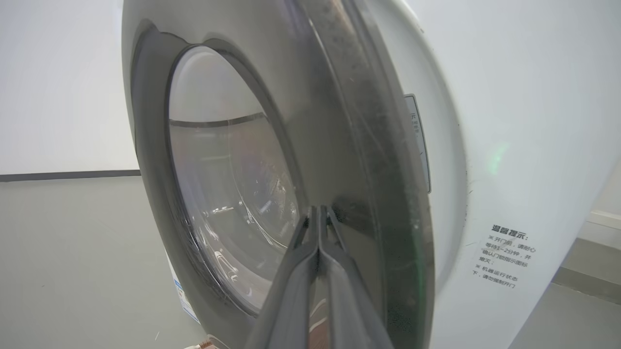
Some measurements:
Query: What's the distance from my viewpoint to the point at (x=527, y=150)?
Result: I'd say 0.152 m.
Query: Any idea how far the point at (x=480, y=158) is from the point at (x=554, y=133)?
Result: roughly 0.044 m
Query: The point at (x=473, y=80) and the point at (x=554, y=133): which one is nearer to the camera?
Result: The point at (x=554, y=133) is nearer.
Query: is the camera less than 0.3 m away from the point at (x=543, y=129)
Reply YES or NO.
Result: YES
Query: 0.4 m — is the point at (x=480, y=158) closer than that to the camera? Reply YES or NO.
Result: YES
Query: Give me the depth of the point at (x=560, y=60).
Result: The depth is 0.123 m.
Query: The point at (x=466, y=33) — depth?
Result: It's roughly 0.152 m from the lens.
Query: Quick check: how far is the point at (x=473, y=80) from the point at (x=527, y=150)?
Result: Approximately 0.059 m.
